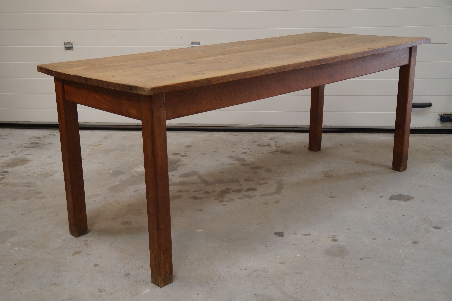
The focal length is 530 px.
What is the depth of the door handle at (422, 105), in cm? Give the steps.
Endpoints: (411, 105), (432, 104)
True size ≈ 15.2 cm
Apparent size = √((432 - 411)² + (105 - 104)²) = 21 px
Distance from the camera = focal length × true size / apparent size = 530 × 15.2 / 21 = 383.6 cm
